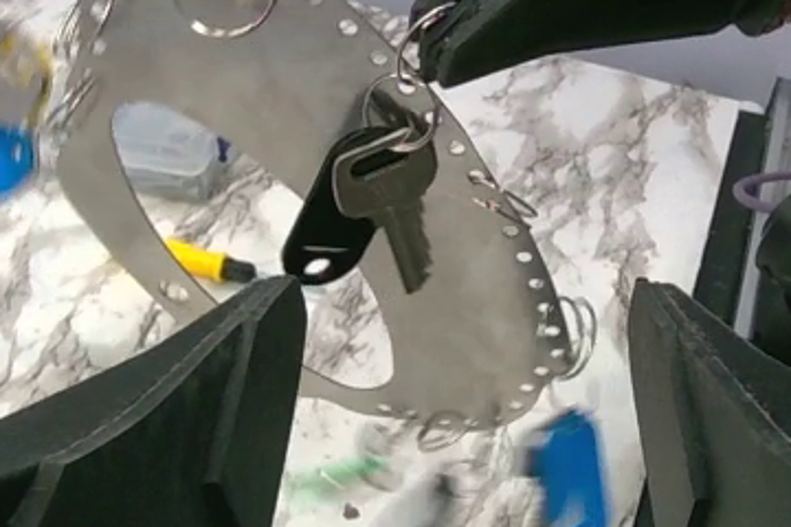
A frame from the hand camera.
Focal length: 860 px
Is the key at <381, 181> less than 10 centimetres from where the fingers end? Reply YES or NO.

YES

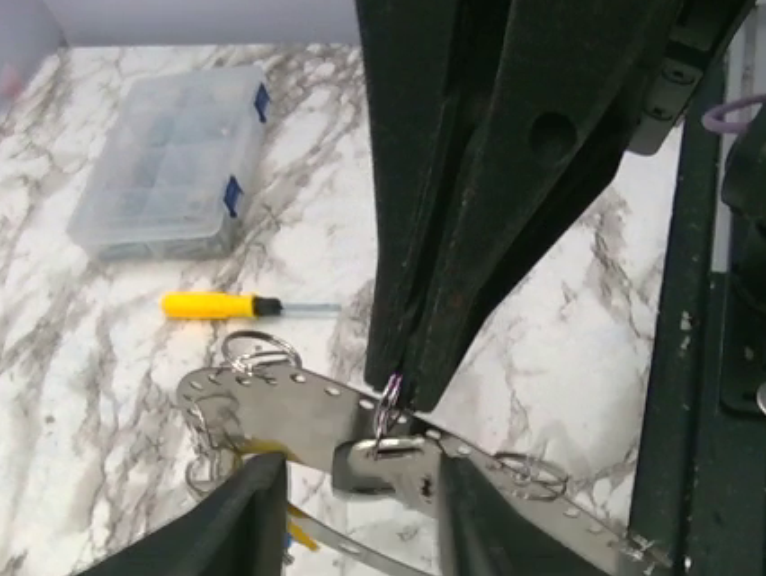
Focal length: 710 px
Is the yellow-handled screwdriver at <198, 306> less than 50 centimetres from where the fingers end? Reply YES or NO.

YES

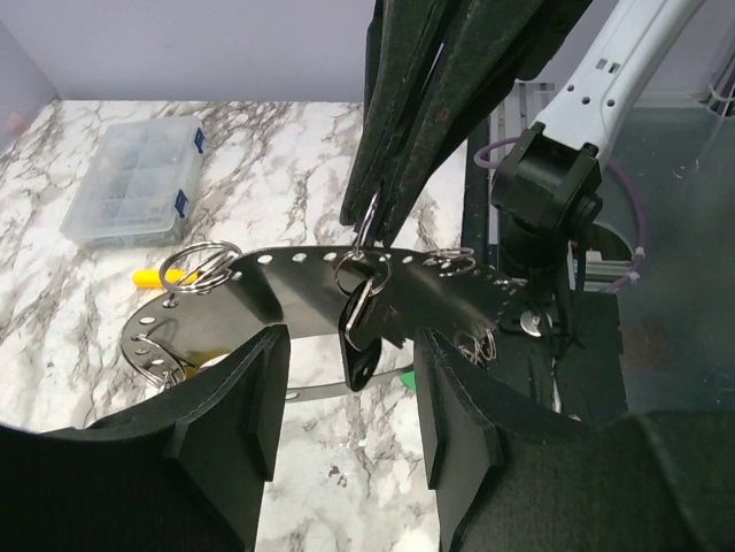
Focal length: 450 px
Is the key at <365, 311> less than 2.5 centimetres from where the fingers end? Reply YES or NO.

YES

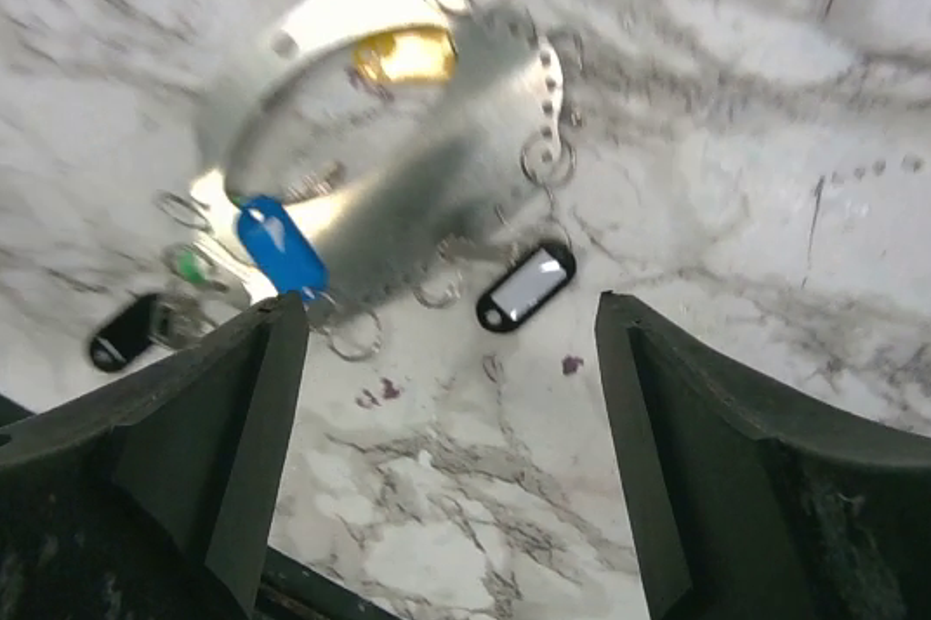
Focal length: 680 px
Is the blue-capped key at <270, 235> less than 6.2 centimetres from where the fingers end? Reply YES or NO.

NO

